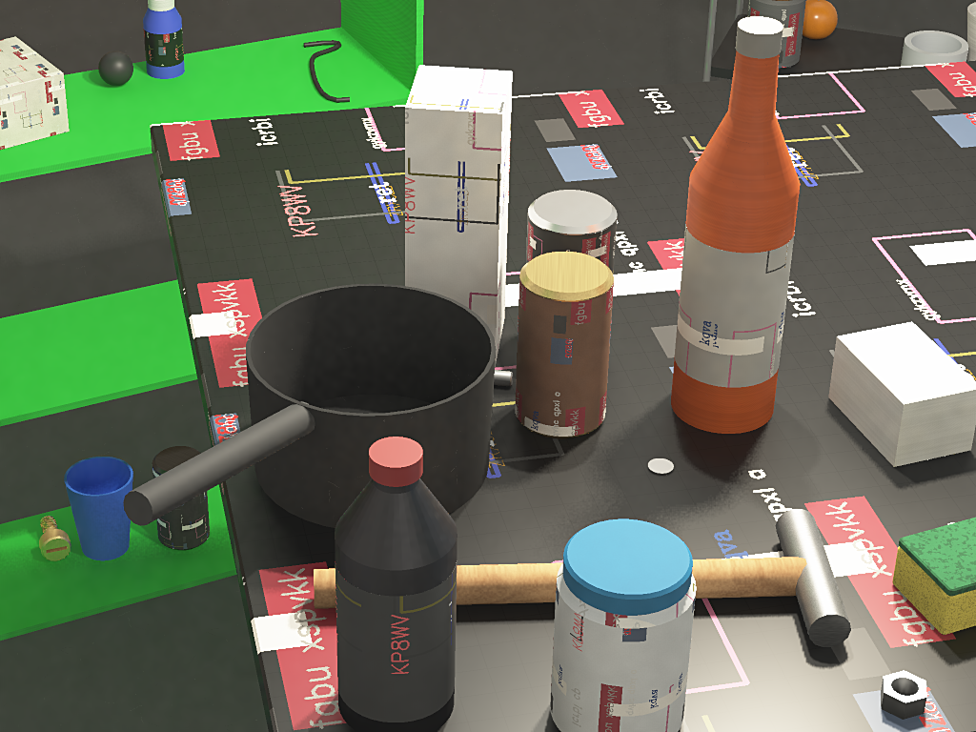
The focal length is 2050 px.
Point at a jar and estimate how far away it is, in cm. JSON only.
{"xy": [622, 629], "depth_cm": 114.0}
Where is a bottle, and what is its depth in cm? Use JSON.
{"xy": [396, 599], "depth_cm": 114.6}
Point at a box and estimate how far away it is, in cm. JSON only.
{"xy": [904, 394], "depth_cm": 143.2}
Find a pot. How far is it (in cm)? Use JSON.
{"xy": [350, 373], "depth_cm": 149.7}
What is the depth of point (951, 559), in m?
1.30
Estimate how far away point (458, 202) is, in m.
1.48
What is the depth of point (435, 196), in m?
1.48
